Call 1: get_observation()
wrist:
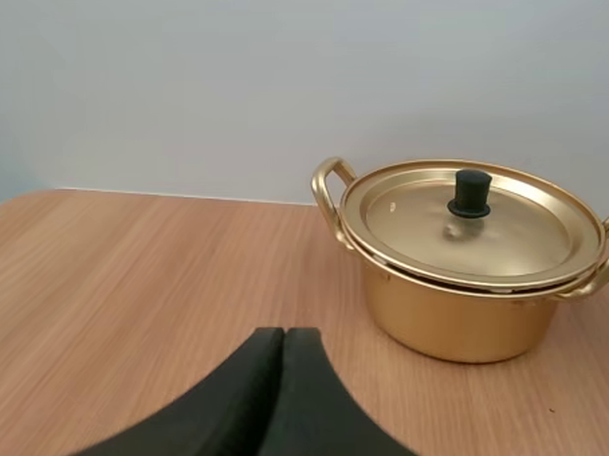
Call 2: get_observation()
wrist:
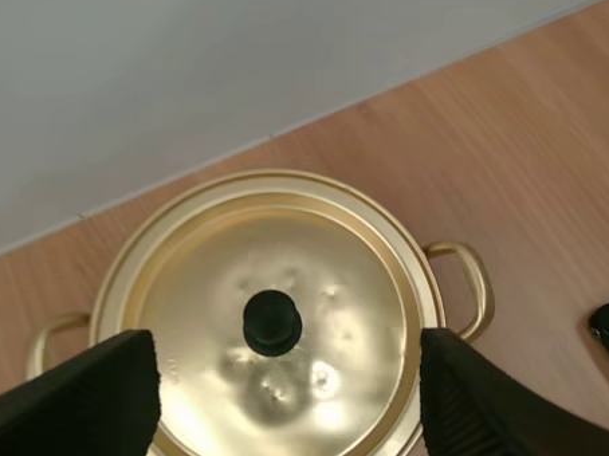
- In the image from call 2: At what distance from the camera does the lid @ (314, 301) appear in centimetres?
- 25.7 cm.
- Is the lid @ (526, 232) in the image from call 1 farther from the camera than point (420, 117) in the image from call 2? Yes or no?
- No.
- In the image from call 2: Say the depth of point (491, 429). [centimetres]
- 7.6 cm.
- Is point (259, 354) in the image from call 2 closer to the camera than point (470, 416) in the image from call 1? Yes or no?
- Yes.
